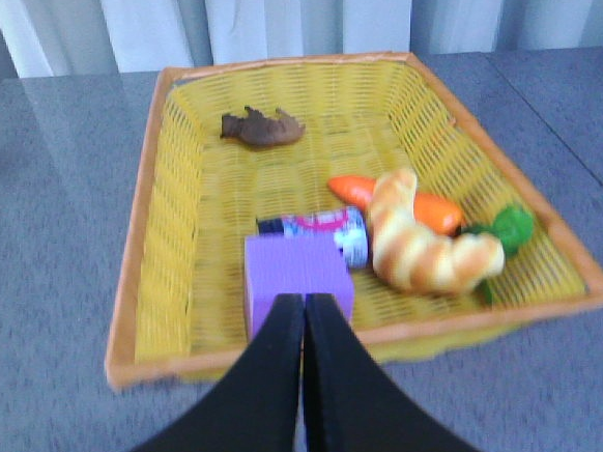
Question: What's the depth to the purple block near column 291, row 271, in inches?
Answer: 12.4 inches.

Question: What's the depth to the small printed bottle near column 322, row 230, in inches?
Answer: 14.4 inches.

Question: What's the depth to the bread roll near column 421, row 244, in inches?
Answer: 13.7 inches.

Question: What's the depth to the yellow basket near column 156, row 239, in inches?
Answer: 14.5 inches.

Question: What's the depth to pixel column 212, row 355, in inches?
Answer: 10.4 inches.

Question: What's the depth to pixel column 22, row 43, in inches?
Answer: 26.4 inches.

